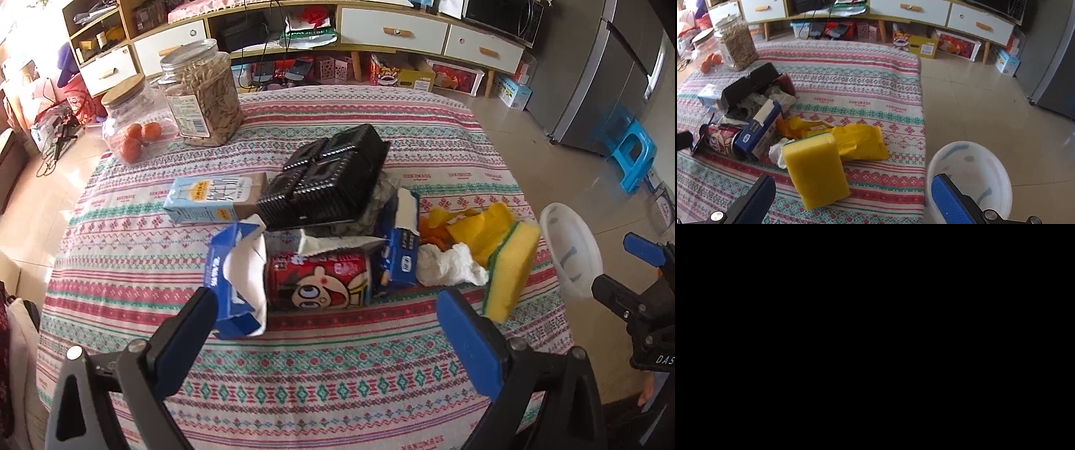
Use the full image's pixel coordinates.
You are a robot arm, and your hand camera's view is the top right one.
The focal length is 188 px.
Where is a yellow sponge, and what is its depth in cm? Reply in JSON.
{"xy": [816, 169], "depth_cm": 18.8}
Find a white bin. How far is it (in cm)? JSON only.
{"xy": [969, 182], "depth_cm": 33.3}
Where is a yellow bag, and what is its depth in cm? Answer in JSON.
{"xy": [853, 141], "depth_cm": 26.7}
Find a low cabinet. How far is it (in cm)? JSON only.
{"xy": [883, 2], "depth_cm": 89.4}
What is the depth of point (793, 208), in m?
0.228
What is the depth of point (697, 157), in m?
0.264
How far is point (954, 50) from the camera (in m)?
1.048
